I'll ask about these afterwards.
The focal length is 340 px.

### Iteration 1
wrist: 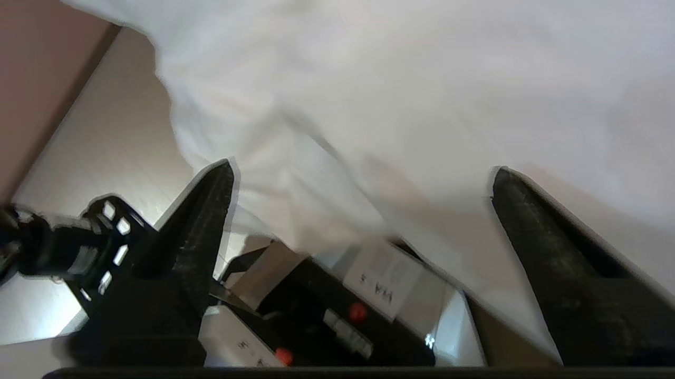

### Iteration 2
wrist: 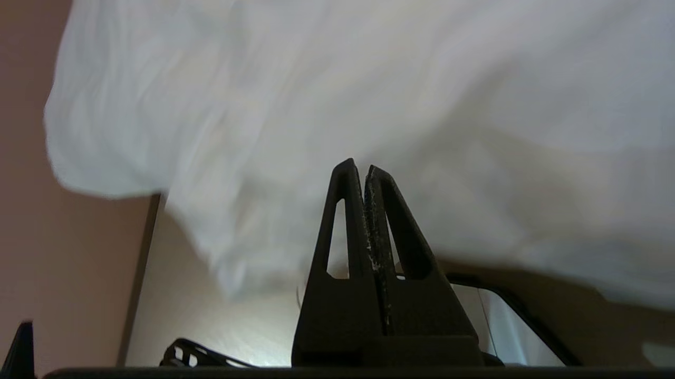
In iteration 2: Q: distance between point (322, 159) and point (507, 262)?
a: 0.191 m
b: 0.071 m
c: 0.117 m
c: 0.117 m
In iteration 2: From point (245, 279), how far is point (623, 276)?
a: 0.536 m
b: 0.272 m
b: 0.272 m
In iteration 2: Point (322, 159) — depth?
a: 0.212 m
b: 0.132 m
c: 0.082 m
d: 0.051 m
a: 0.212 m
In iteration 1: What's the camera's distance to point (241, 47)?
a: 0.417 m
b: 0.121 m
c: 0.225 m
c: 0.225 m
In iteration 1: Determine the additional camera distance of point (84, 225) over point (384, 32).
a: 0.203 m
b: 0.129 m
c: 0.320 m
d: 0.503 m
c: 0.320 m
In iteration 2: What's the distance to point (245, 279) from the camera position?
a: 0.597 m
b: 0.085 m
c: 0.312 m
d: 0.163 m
c: 0.312 m
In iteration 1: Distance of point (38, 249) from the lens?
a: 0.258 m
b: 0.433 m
b: 0.433 m
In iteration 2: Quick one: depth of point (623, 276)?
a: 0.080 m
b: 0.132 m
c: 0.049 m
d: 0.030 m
b: 0.132 m
